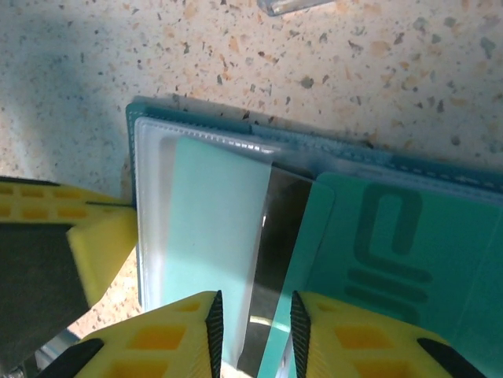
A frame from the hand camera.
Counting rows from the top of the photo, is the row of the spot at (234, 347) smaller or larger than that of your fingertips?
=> The row number is larger for the spot at (234, 347).
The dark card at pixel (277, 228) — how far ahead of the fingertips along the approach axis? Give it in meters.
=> It's 0.014 m.
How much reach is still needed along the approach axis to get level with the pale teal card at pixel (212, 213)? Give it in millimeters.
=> Roughly 27 mm ahead of the tips.
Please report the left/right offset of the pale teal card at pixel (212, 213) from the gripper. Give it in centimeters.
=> Should be 1.6 cm left.
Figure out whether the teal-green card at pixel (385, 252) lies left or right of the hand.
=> Hmm, right.
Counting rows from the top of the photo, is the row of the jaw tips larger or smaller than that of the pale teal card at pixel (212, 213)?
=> The row number is larger for the jaw tips.
